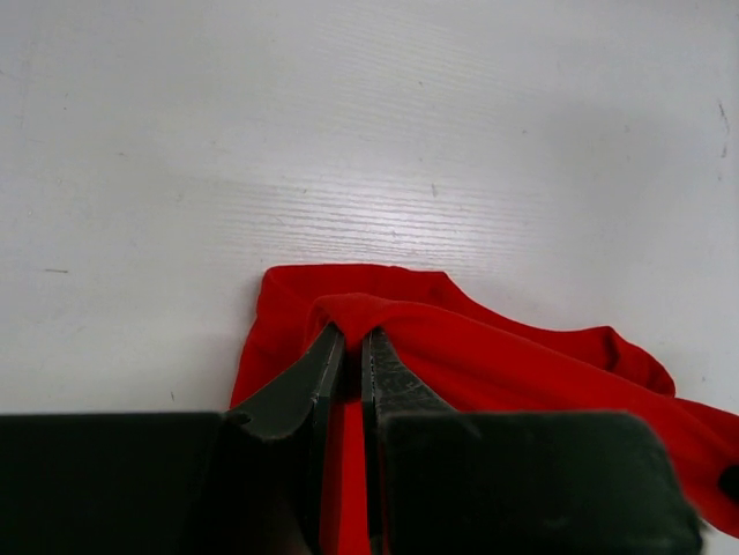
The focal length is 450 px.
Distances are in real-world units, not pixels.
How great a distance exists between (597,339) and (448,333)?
0.588 feet

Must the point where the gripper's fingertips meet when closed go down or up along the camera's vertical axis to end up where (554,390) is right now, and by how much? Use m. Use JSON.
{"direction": "down", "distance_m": 0.025}

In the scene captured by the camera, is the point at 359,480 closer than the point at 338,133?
Yes

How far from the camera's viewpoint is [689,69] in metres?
0.336

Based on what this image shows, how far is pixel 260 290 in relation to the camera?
0.239 m

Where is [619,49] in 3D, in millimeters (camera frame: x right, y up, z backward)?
(176, 167, -318)

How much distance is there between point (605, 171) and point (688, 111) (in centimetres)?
9.4

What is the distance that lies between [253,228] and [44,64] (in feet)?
0.414

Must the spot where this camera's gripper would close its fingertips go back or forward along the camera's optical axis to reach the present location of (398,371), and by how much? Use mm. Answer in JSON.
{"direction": "back", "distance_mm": 50}

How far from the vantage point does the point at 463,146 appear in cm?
27.9

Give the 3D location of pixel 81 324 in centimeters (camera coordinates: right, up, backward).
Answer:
(-14.2, -2.0, -21.7)

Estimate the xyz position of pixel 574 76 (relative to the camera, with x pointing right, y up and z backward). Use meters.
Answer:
(0.138, 0.141, -0.306)

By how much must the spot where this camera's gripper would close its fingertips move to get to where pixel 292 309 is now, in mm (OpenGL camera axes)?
(-35, 3, -79)

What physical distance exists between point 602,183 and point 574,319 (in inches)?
3.79

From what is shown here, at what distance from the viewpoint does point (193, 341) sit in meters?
0.231

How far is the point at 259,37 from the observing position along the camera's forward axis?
0.814ft

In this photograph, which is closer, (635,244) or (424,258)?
(424,258)

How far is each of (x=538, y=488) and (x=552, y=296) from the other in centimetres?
28.1

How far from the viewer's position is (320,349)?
11.7 centimetres

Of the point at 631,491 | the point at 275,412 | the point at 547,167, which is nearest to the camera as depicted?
the point at 631,491

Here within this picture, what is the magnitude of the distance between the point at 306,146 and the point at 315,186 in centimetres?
2.3

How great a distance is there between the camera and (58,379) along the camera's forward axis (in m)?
0.213

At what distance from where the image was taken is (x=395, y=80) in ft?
0.882

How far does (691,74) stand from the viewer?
33.6cm

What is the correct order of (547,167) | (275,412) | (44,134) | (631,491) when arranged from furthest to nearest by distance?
(547,167), (44,134), (275,412), (631,491)

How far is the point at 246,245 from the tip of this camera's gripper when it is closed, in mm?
116

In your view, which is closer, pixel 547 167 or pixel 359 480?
pixel 359 480
